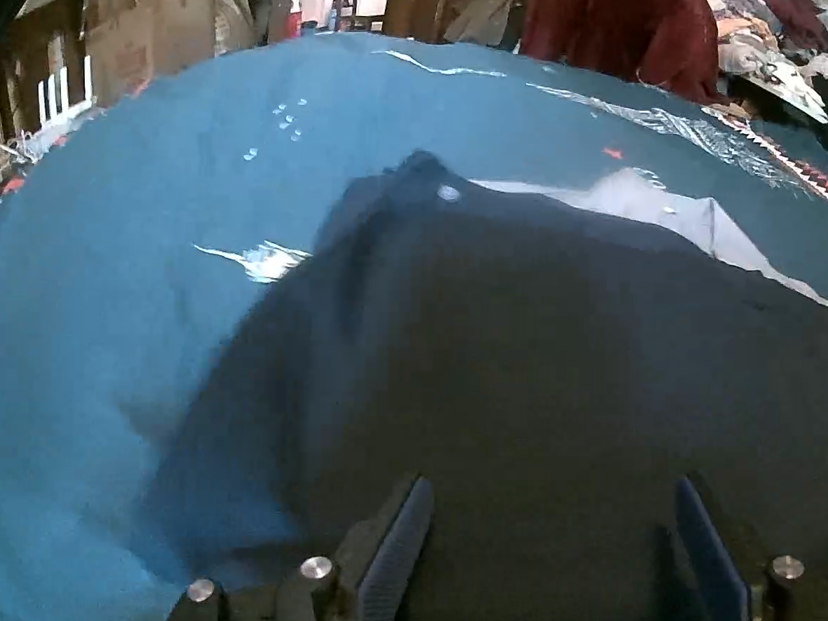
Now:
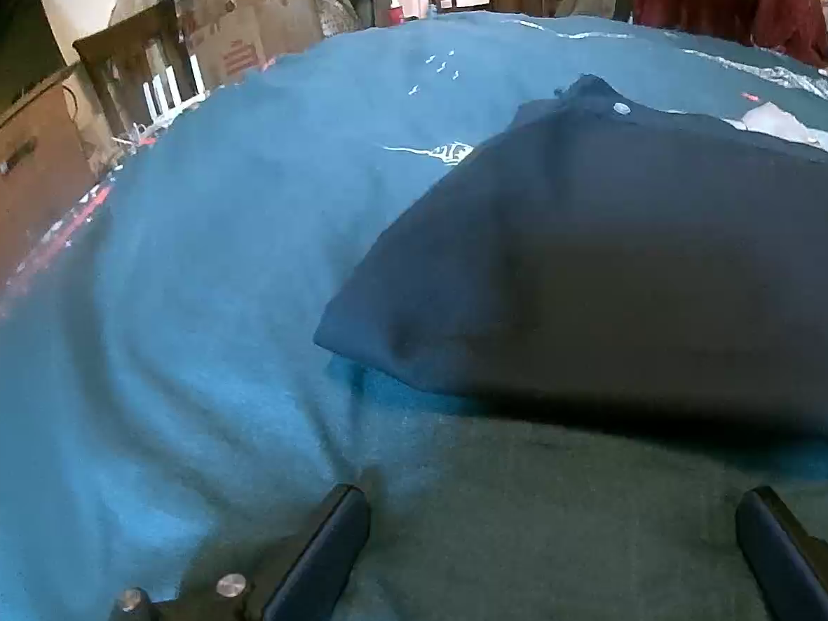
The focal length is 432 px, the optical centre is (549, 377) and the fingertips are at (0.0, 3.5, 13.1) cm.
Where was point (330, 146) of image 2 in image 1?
[141, 244]
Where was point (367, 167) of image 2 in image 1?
[173, 283]
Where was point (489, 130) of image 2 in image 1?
[311, 221]
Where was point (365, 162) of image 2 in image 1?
[172, 275]
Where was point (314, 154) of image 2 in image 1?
[122, 257]
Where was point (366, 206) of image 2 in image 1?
[163, 346]
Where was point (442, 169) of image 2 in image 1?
[248, 290]
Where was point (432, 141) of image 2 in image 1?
[249, 238]
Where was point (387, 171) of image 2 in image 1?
[193, 290]
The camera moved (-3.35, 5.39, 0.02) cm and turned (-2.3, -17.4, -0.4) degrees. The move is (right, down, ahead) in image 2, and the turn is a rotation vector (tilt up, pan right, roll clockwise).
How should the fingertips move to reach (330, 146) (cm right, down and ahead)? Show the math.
Same point in image 1: (141, 244)
Lens distortion: too large to triangulate
Depth by eye ≈ 21.0 cm
Right of the camera ≈ -13.3 cm
Down from the camera ≈ -14.1 cm
From the fingertips = (right, down, depth) - fingertips = (-13.3, -14.1, 21.0) - (0.0, 3.5, 13.1) = (-13.3, -17.6, 7.9) cm
If I closed now, would that point be between the fingertips? no
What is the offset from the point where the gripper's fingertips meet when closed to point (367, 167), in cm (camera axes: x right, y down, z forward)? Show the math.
Same point in image 1: (173, 283)
Lens distortion: too large to triangulate
Depth by eye ≈ 19.0 cm
Right of the camera ≈ -9.4 cm
Down from the camera ≈ -10.9 cm
From the fingertips = (right, down, depth) - fingertips = (-9.4, -10.9, 19.0) - (0.0, 3.5, 13.1) = (-9.4, -14.4, 5.9) cm
If I closed now, would that point be between the fingertips? no
